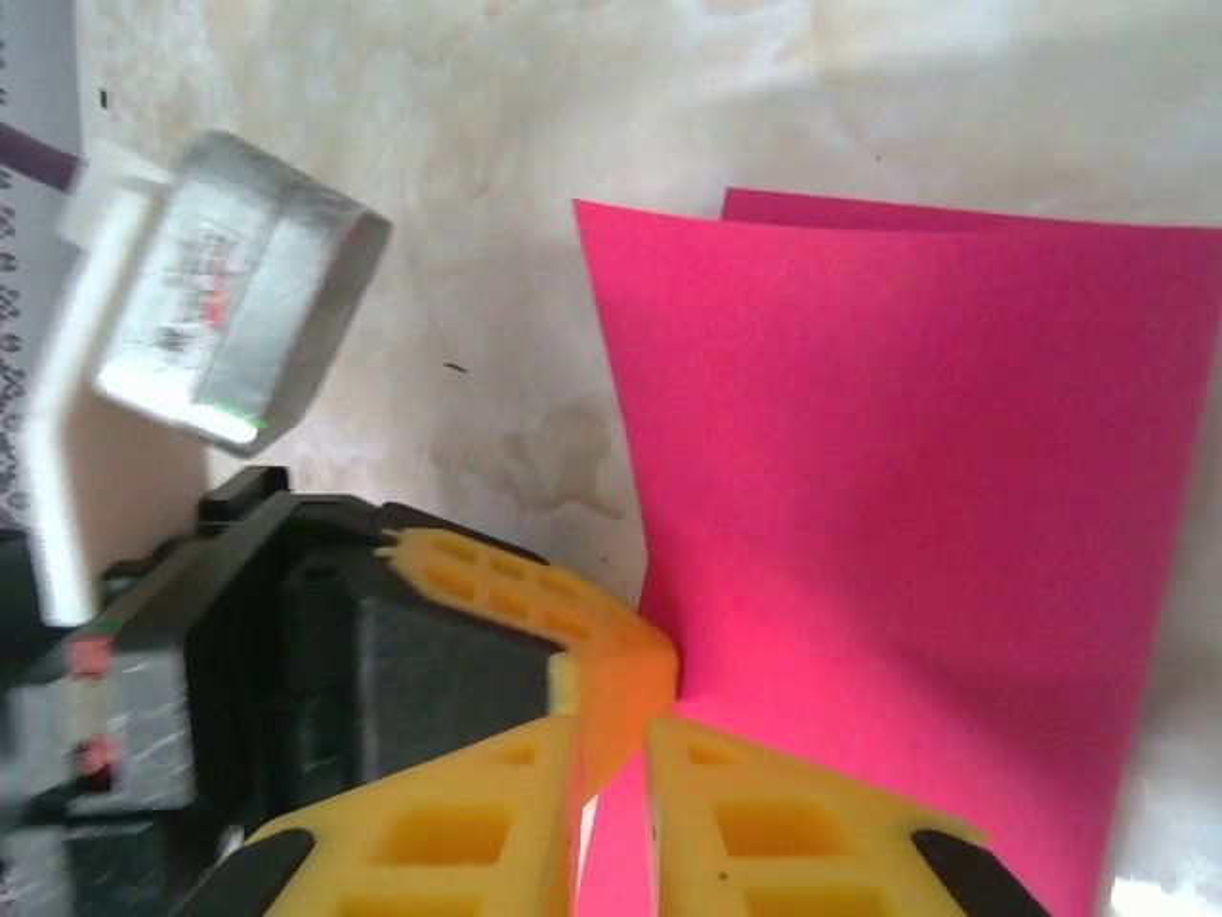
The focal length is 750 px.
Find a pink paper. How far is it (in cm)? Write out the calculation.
Position in the image: (909, 438)
Endpoints: (647, 533), (1163, 576)
Span in the image = √((1163 - 647)² + (576 - 533)²) = 518 px
Real span ≈ 8.9 cm
Distance = focal length × real span / span in the image = 750 × 8.9 / 518 = 12.9 cm
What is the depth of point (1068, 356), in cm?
10.2
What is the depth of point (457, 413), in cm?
21.1
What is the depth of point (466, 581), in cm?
13.9
